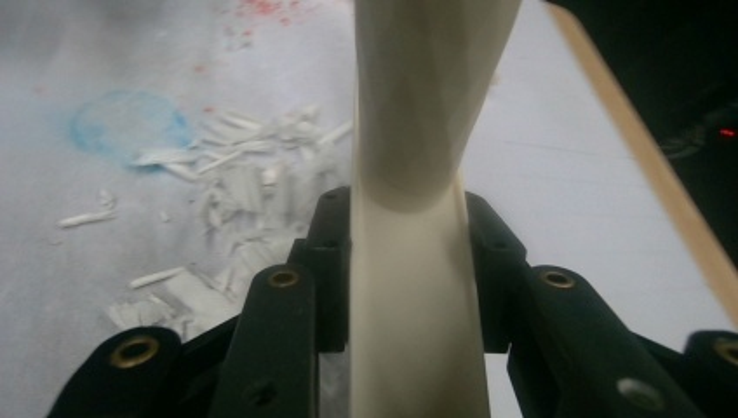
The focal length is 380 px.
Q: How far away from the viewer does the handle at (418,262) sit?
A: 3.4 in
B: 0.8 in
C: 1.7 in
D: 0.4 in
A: A: 3.4 in
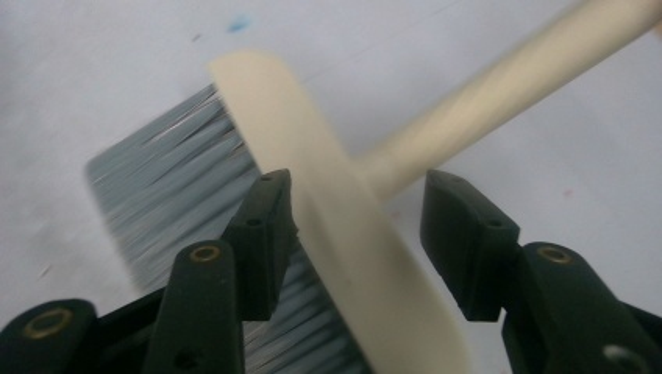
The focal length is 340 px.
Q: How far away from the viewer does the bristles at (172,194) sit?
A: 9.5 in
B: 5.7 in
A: B: 5.7 in
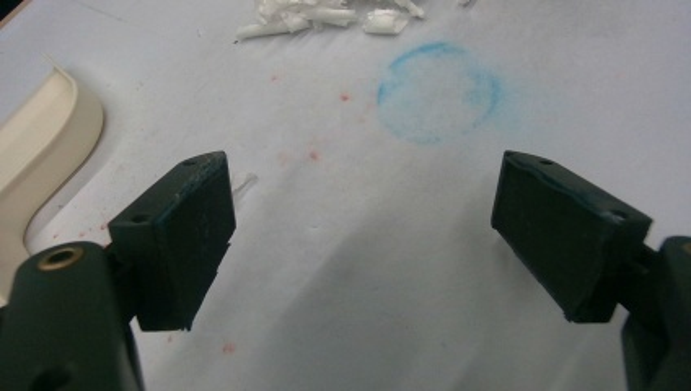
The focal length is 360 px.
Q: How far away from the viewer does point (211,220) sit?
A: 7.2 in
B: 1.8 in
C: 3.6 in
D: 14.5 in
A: C: 3.6 in
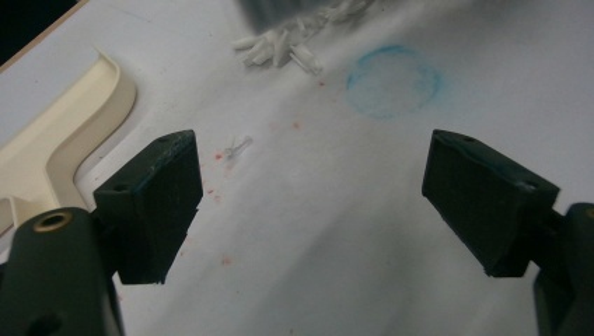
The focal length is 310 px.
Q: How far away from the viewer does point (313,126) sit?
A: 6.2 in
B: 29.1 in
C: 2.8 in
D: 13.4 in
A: A: 6.2 in
